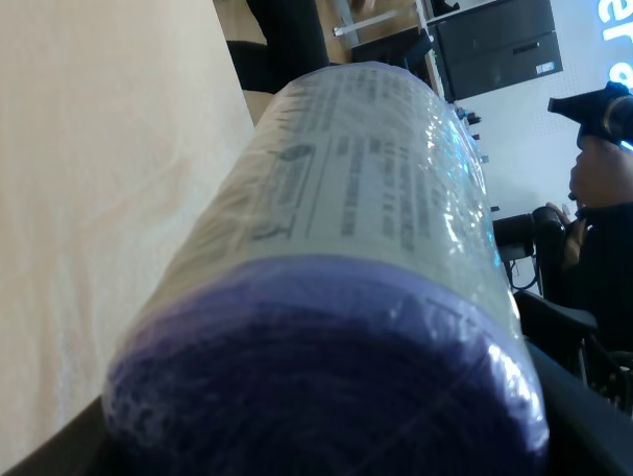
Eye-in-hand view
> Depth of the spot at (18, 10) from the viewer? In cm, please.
39.5 centimeters
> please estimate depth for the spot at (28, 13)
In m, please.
0.403 meters
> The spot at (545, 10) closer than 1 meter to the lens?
No
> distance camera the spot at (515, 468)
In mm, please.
75 millimeters
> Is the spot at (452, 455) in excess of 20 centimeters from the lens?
No
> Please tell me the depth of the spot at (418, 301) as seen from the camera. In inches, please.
3.0 inches
